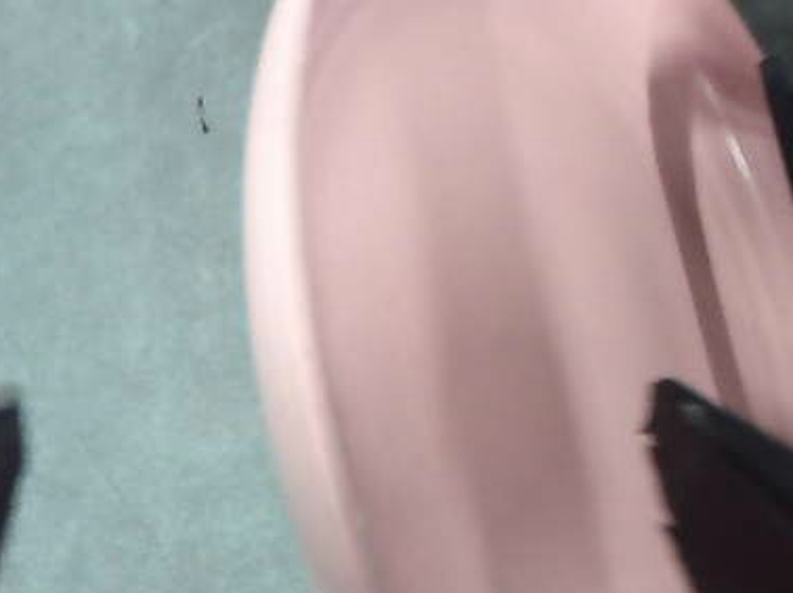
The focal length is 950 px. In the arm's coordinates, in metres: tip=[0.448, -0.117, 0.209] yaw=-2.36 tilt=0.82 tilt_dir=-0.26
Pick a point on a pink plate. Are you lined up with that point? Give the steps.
Pink plate: at (521, 216)
Where the gripper would land, going straight down: (347, 413)
Gap right in the picture: about 0.002 m
Gap up in the picture: about 0.046 m
Picture right, in the arm's axes = (cos(yaw), sin(yaw)) = (cos(-2.36), sin(-2.36)) = (-0.710, -0.704)
Picture up, in the arm's axes = (-sin(yaw), cos(yaw)) = (0.704, -0.710)
Move = gap right * picture right + gap up * picture up = 0.002 * (-0.710, -0.704) + 0.046 * (0.704, -0.710) = (0.031, -0.034) m
Target = tip + move = (0.448, -0.117) + (0.031, -0.034) = (0.479, -0.151) m
Distance to move = sqrt(0.031^2 + (-0.034)^2) = 0.046 m
Lined up (within 0.02 m)? 0.046 >= 0.02, so no
